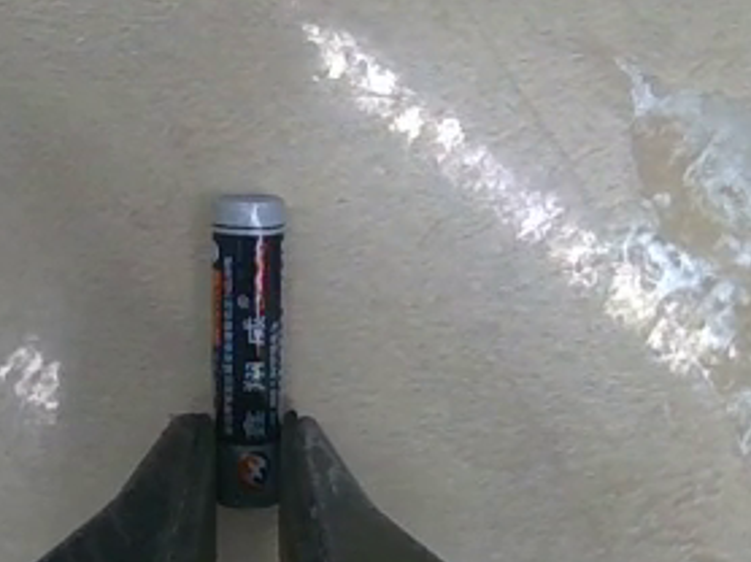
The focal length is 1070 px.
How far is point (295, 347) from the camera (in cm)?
15.0
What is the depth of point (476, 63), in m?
0.144
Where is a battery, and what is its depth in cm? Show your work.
Position in the image: (247, 220)
Edges: (249, 195), (249, 506)
Apparent span = 506 - 195 = 311 px
Actual span ≈ 4.3 cm
Distance from the camera = focal length × actual span / apparent span = 1070 × 4.3 / 311 = 14.8 cm
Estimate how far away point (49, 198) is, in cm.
14.4
